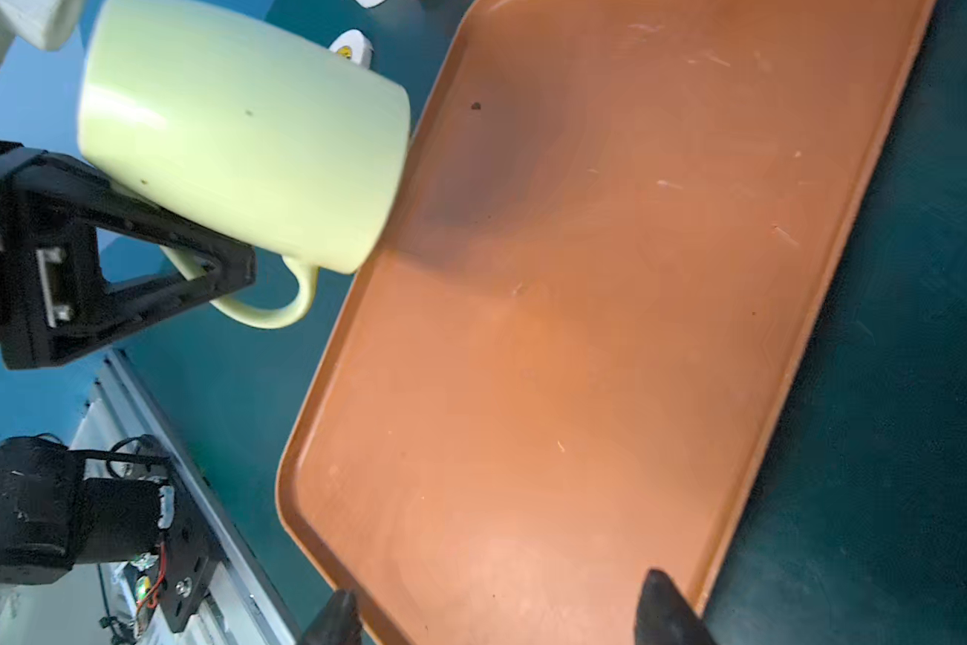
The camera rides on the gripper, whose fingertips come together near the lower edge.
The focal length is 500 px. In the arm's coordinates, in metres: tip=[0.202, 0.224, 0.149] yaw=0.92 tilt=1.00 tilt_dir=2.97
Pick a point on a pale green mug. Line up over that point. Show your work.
Pale green mug: at (249, 132)
Going straight down, the gripper lands at: (671, 583)
Gap right in the picture: about -0.081 m
Gap up in the picture: about 0.137 m
Picture right, in the arm's axes = (cos(yaw), sin(yaw)) = (cos(0.92), sin(0.92)) = (0.606, 0.796)
Picture up, in the arm's axes = (-sin(yaw), cos(yaw)) = (-0.796, 0.606)
Move = gap right * picture right + gap up * picture up = -0.081 * (0.606, 0.796) + 0.137 * (-0.796, 0.606) = (-0.158, 0.019) m
New position = tip + move = (0.202, 0.224) + (-0.158, 0.019) = (0.044, 0.243) m
Length of the move = sqrt((-0.158)^2 + 0.019^2) = 0.159 m
Lined up already (within 0.02 m)? 0.159 >= 0.02, so no
